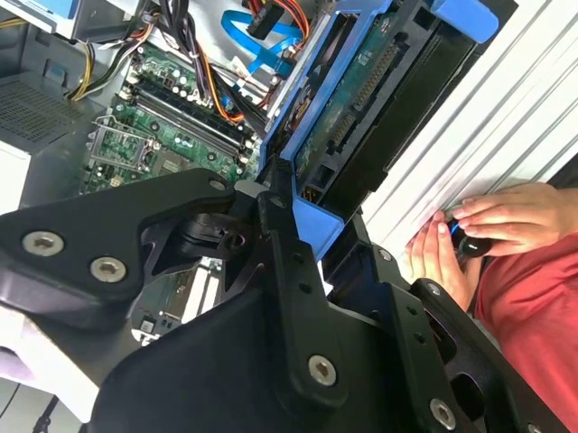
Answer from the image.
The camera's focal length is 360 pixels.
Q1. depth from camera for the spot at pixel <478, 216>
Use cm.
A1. 46 centimeters

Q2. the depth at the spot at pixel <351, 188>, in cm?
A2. 13 centimeters

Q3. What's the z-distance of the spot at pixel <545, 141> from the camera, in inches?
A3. 18 inches

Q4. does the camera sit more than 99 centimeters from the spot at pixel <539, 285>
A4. nope

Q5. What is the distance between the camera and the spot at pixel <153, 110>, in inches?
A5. 16 inches

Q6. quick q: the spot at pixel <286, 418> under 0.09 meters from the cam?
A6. yep

